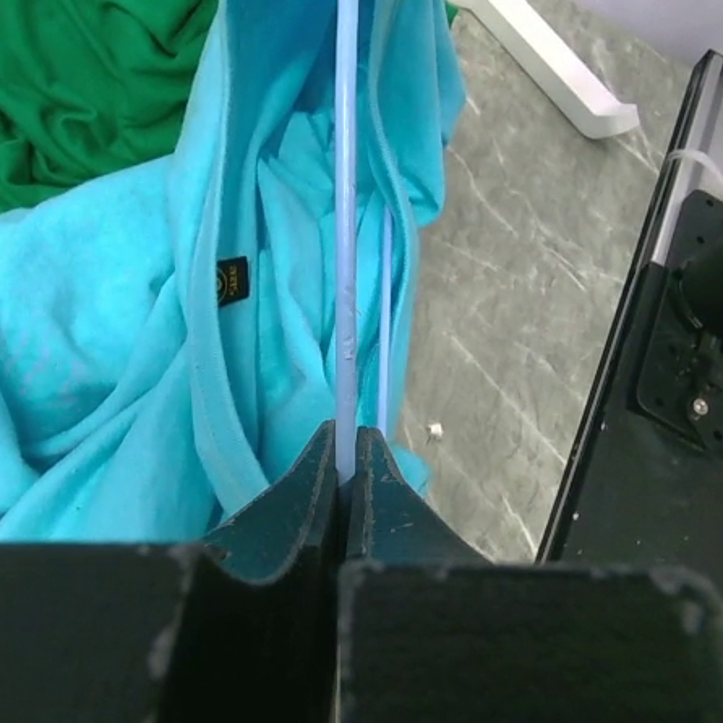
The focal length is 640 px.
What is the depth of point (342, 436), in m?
0.129
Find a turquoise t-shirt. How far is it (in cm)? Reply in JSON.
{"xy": [59, 360], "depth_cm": 22.2}
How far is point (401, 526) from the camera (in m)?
0.086
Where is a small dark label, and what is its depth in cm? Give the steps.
Location: (234, 279)
Endpoints: (231, 259), (234, 302)
Apparent span = √((234 - 231)² + (302 - 259)²) = 43 px
True span ≈ 1.5 cm
Distance from the camera = focal length × true span / apparent span = 640 × 1.5 / 43 = 22.3 cm
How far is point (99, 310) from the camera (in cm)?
23.4
